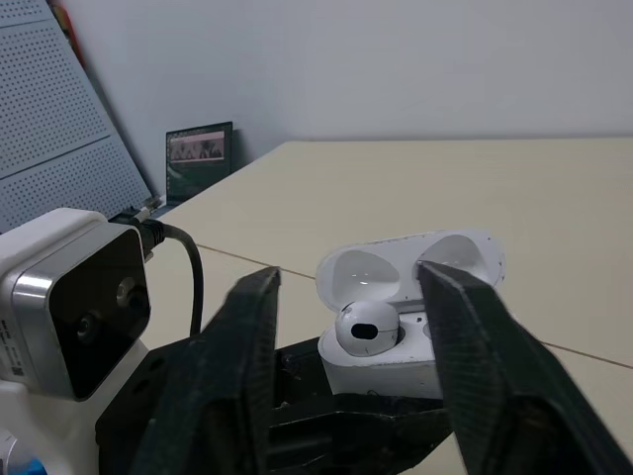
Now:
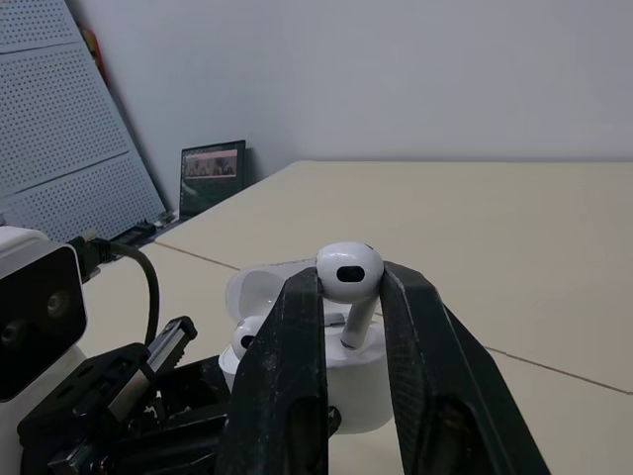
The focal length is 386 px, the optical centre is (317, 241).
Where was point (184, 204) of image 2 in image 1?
[171, 189]
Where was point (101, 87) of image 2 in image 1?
[77, 68]
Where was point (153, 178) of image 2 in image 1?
[137, 163]
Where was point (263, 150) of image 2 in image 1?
[251, 132]
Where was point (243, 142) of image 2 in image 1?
[230, 123]
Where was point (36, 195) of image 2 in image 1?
[15, 183]
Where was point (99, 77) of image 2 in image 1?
[74, 58]
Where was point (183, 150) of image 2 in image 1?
[167, 133]
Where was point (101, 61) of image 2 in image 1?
[75, 41]
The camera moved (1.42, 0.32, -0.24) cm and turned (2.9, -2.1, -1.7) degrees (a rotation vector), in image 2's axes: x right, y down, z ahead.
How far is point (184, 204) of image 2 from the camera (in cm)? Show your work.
Match in image 1: (171, 189)
Lens distortion: small
With the camera's turn undone = (171, 189) rotated by (-2.9, 2.1, 1.7) degrees = (189, 205)
Parallax in x = 189 - 184 = 5 px, too small to triangulate
Estimated depth: about 114.2 cm
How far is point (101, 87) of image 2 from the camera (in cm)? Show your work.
Match in image 1: (77, 68)
Lens distortion: small
With the camera's turn undone = (77, 68) rotated by (-2.9, 2.1, 1.7) degrees = (106, 88)
Parallax in x = 106 - 101 = 5 px, too small to triangulate
Estimated depth: about 121.0 cm
